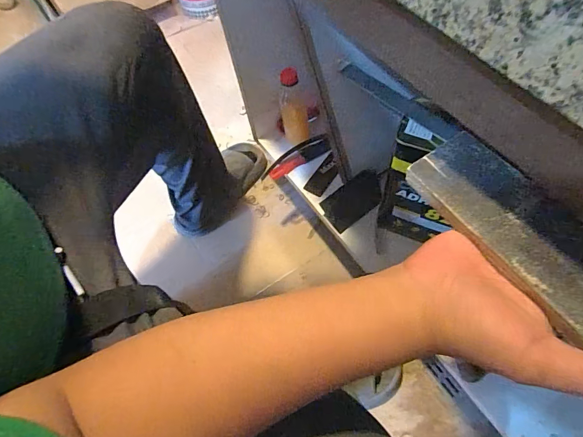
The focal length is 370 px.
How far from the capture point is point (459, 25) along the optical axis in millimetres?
186

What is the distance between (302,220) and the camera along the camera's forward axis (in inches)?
34.27

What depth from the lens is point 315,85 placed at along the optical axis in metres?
0.64

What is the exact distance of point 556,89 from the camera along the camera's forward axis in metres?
0.16

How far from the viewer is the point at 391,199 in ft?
2.06

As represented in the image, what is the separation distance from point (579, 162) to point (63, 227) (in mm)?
407

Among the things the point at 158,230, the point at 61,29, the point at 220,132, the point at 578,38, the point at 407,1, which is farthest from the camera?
the point at 220,132

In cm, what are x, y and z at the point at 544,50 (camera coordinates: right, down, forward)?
(11.2, -7.5, 15.6)

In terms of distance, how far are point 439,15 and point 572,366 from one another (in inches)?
7.91

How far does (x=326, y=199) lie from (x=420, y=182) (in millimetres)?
423

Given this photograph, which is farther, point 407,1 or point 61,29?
point 61,29

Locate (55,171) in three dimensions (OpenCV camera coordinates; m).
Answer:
(-0.226, -0.046, 0.380)

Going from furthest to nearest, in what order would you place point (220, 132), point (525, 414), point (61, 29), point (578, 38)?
point (220, 132) > point (525, 414) > point (61, 29) > point (578, 38)

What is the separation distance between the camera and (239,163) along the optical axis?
2.894 feet

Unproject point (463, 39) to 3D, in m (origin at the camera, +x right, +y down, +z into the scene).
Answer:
(0.091, -0.095, 0.189)

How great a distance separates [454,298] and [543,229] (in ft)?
0.26

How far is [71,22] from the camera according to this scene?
46.0 cm

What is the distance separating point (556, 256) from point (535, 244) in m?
0.01

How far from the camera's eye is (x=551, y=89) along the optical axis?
0.16 meters

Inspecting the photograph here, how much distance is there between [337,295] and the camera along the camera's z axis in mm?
247

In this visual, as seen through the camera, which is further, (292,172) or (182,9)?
(182,9)

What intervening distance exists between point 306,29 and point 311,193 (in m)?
0.29

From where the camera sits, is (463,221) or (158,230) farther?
(158,230)
